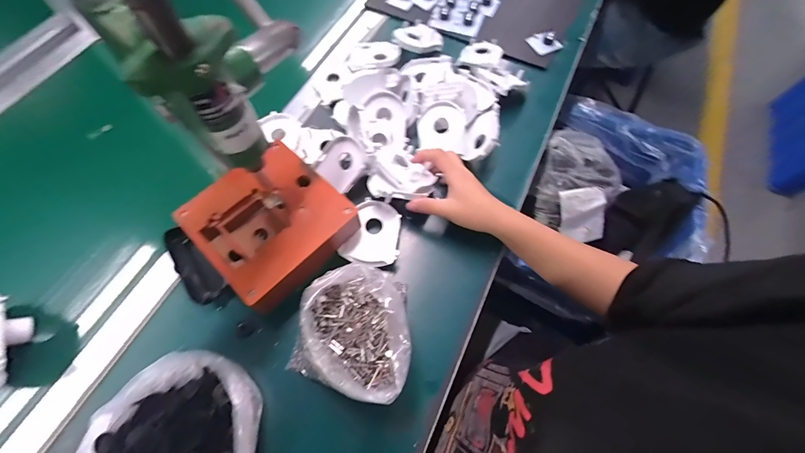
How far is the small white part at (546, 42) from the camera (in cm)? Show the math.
Endpoints: (526, 43), (555, 32)
Physical size ≈ 5.4 cm
Size in pixels = √((555 − 526)² + (43 − 32)²) = 31 px
Focal length ≈ 340 px
Depth = focal length × physical size / size in pixels = 340 × 5.4 / 31 = 59.2 cm
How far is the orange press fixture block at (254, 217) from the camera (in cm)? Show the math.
Endpoints: (213, 270), (319, 174)
Physical size ≈ 16.9 cm
Size in pixels = √((319 − 213)² + (270 − 174)²) = 143 px
Depth = focal length × physical size / size in pixels = 340 × 16.9 / 143 = 40.2 cm
